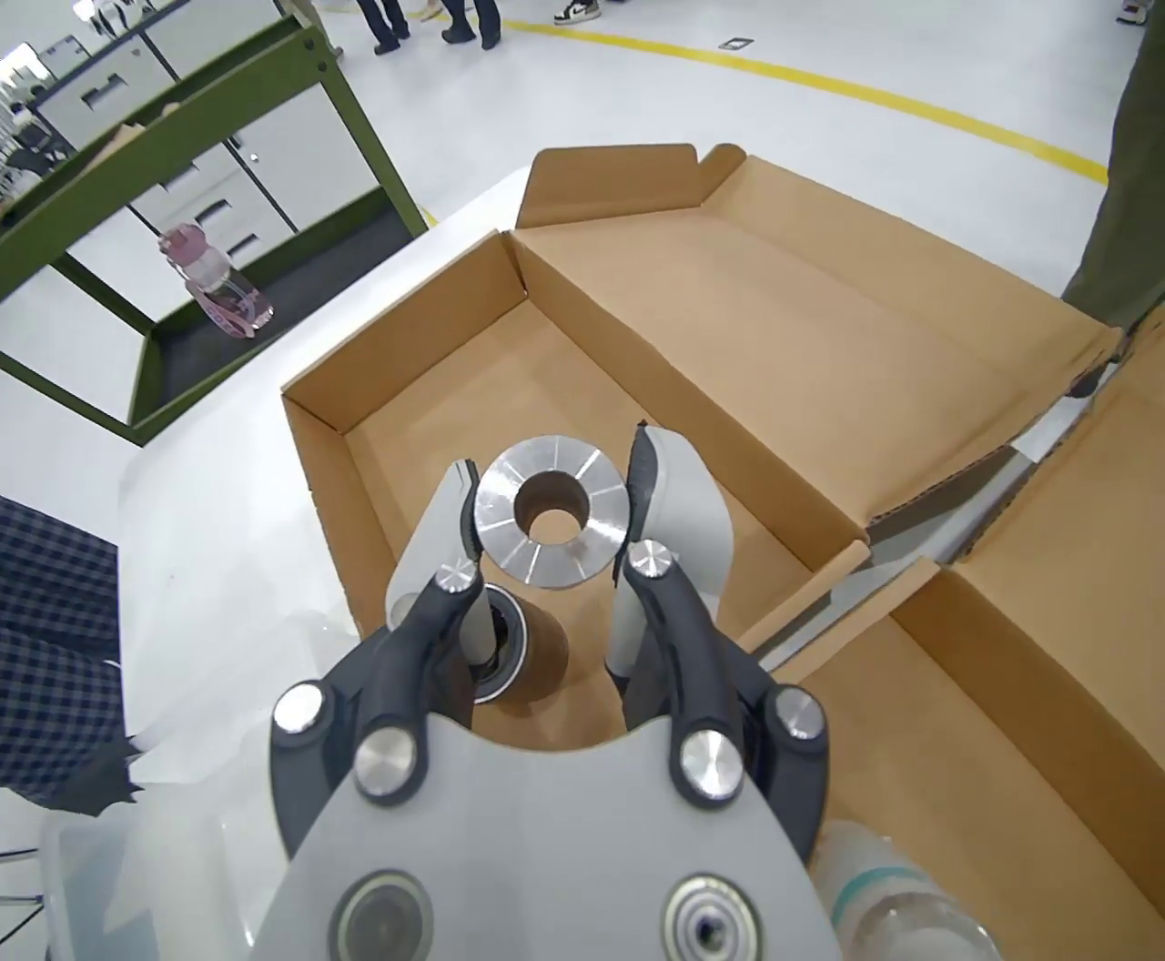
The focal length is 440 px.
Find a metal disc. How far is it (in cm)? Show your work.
Pixel: (520, 479)
Edge pixels: (474, 511), (629, 511)
Apparent span = 629 - 474 = 155 px
True span: about 3.8 cm
Distance = focal length * true span / apparent span = 440 * 3.8 / 155 = 10.8 cm
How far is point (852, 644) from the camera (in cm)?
20.0
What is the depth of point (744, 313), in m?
0.26
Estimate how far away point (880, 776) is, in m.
0.18
